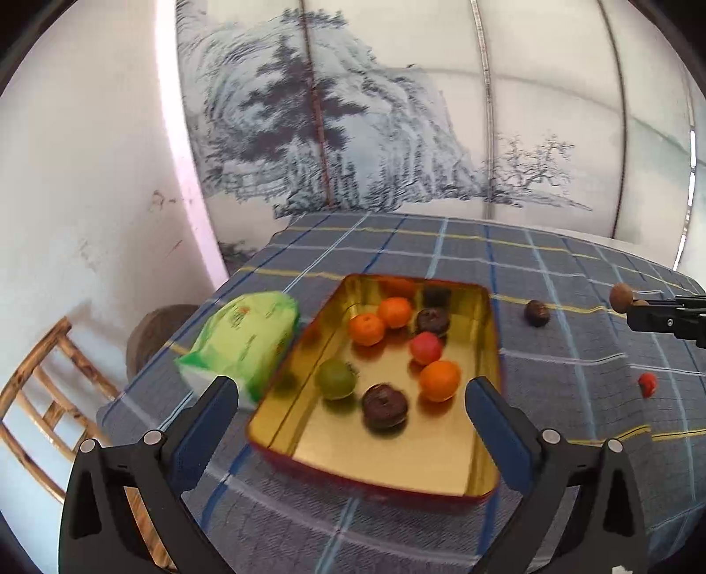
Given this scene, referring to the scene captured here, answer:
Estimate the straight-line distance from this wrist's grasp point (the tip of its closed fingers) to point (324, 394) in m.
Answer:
0.114

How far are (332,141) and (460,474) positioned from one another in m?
0.810

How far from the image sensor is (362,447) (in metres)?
0.203

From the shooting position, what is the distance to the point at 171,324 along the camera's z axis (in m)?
0.775

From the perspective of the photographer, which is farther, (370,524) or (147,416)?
(147,416)

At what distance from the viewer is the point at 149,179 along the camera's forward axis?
0.685 m

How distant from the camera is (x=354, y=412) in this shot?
234mm

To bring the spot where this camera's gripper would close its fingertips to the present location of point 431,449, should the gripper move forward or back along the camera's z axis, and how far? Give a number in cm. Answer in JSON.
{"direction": "forward", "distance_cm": 6.3}

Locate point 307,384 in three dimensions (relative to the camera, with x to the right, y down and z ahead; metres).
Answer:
(-0.042, 0.082, 0.251)

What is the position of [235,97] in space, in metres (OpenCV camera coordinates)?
(-0.366, -0.642, 0.627)

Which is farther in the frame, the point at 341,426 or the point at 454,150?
the point at 454,150

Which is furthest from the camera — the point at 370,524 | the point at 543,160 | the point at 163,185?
the point at 163,185

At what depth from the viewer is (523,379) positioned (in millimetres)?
232

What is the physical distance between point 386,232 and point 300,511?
1.768 feet

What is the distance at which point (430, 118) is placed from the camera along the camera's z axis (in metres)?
0.612

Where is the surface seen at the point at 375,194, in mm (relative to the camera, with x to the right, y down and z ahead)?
(72, -319, 776)

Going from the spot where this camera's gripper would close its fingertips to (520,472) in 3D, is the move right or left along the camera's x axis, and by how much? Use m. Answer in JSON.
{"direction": "right", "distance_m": 0.050}

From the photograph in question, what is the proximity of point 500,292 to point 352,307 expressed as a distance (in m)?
0.220

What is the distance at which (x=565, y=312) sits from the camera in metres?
0.301

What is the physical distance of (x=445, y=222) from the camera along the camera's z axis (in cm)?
62.3

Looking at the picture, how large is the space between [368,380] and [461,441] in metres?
0.109

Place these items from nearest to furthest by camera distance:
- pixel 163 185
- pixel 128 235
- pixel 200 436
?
pixel 200 436
pixel 128 235
pixel 163 185

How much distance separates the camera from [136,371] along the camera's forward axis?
612 millimetres

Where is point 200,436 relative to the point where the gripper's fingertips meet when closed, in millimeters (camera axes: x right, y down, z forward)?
(-49, 10, -60)

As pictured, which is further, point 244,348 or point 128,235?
point 128,235

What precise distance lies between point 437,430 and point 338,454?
87 mm

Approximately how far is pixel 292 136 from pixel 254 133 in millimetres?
134
